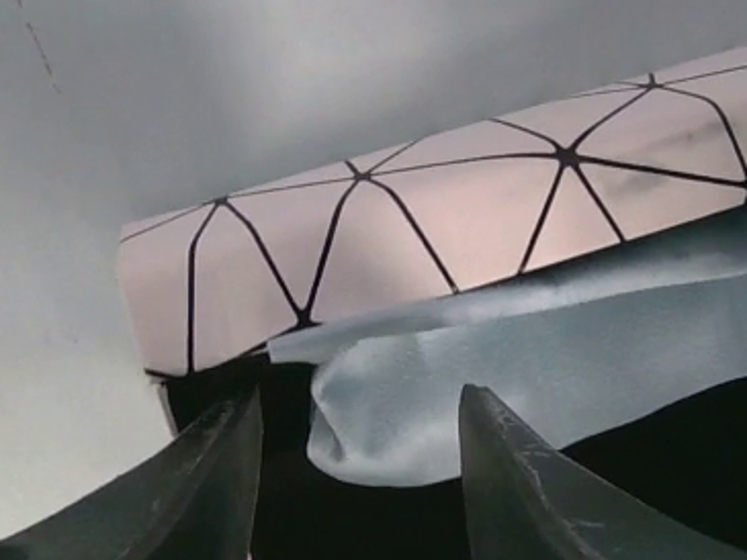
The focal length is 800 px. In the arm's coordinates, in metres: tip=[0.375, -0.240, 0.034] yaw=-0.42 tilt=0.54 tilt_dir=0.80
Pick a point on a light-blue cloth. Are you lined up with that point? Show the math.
Light-blue cloth: at (586, 340)
Going straight down, the gripper lands at: (346, 366)
Offset right in the picture: about 0.054 m
Offset up in the picture: about -0.002 m
Picture right, in the arm's axes = (cos(yaw), sin(yaw)) = (cos(-0.42), sin(-0.42)) = (0.913, -0.408)
Picture up, in the arm's axes = (-sin(yaw), cos(yaw)) = (0.408, 0.913)
Move = offset right * picture right + offset up * picture up = 0.054 * (0.913, -0.408) + (-0.002) * (0.408, 0.913) = (0.048, -0.024) m
New position = tip + move = (0.375, -0.240) + (0.048, -0.024) = (0.423, -0.264) m
Length of the move = sqrt(0.048^2 + (-0.024)^2) = 0.054 m
Lined up (within 0.02 m)? 0.054 >= 0.02, so no
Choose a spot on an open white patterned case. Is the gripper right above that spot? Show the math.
Open white patterned case: at (563, 187)
Going straight down, the gripper lands at: (346, 366)
Offset right in the picture: about 0.036 m
Offset up in the picture: about 0.038 m
Picture right, in the arm's axes = (cos(yaw), sin(yaw)) = (cos(-0.42), sin(-0.42)) = (0.913, -0.408)
Picture up, in the arm's axes = (-sin(yaw), cos(yaw)) = (0.408, 0.913)
Move = offset right * picture right + offset up * picture up = 0.036 * (0.913, -0.408) + 0.038 * (0.408, 0.913) = (0.048, 0.020) m
New position = tip + move = (0.375, -0.240) + (0.048, 0.020) = (0.423, -0.220) m
Length of the move = sqrt(0.048^2 + 0.020^2) = 0.052 m
Lined up (within 0.02 m)? 0.052 >= 0.02, so no
